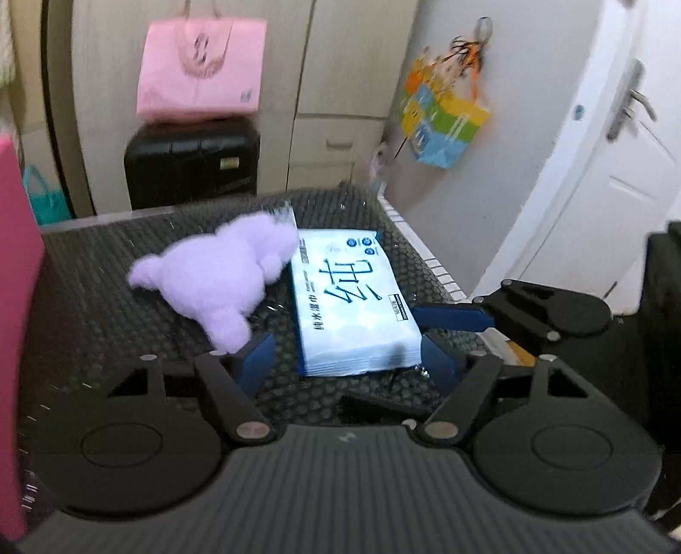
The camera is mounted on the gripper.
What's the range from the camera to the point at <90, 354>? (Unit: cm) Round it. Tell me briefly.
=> The estimated depth of the point at <90, 354> from the camera is 15 cm.
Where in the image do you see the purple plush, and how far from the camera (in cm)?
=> <212, 276>, 18 cm
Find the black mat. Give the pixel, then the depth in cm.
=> <104, 306>, 18 cm
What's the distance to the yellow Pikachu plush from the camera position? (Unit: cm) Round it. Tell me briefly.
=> There isn't a yellow Pikachu plush in this view.
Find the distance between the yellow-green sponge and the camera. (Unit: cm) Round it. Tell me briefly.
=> I can't answer that: there isn't a yellow-green sponge in the photo.
